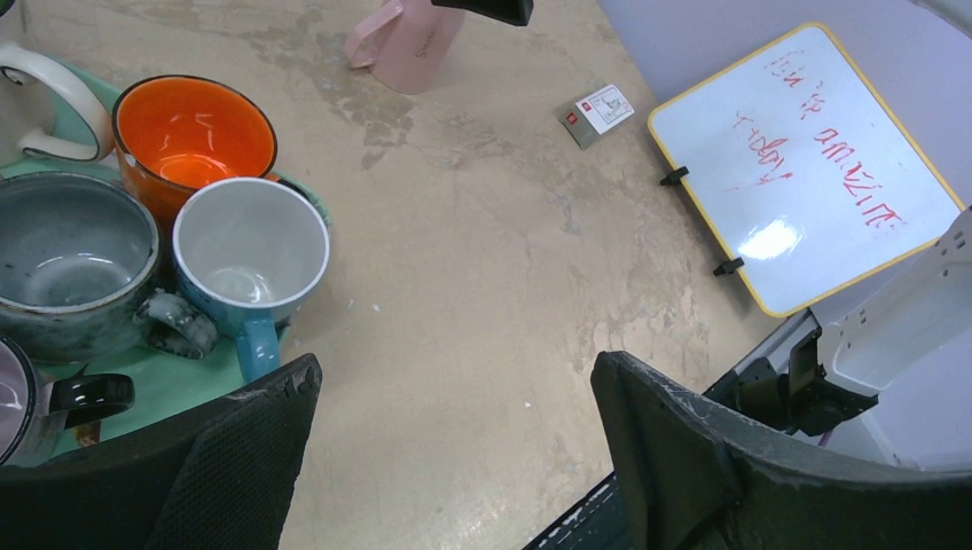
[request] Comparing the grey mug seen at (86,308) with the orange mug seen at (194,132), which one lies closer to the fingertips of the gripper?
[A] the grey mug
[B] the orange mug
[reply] A
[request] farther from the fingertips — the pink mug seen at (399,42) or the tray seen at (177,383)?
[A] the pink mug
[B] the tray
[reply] A
